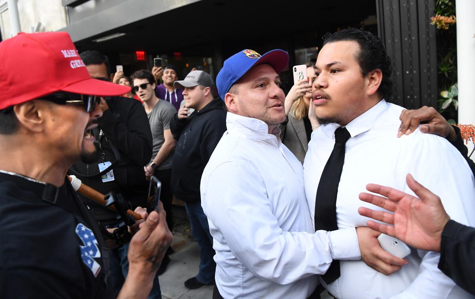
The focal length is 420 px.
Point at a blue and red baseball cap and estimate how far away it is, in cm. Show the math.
Pixel: (245, 65)
Edges: (216, 79), (285, 52)
Size in pixels = √((285 - 216)² + (79 - 52)²) = 74 px
Physical size ≈ 26.3 cm
Distance = focal length · physical size / size in pixels = 420 · 26.3 / 74 = 149.3 cm
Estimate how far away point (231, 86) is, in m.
1.499
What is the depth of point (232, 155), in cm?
128.8
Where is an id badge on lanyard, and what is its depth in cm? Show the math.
Pixel: (105, 163)
Edges: (100, 129), (107, 181)
Size in pixels = √((107 - 100)² + (181 - 129)²) = 52 px
Physical size ≈ 22.3 cm
Distance = focal length · physical size / size in pixels = 420 · 22.3 / 52 = 180.1 cm
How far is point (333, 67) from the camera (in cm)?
131.9
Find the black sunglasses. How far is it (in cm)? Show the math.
Pixel: (73, 99)
Edges: (41, 97), (100, 102)
Size in pixels = √((100 - 41)² + (102 - 97)²) = 59 px
Physical size ≈ 14.1 cm
Distance = focal length · physical size / size in pixels = 420 · 14.1 / 59 = 100.4 cm
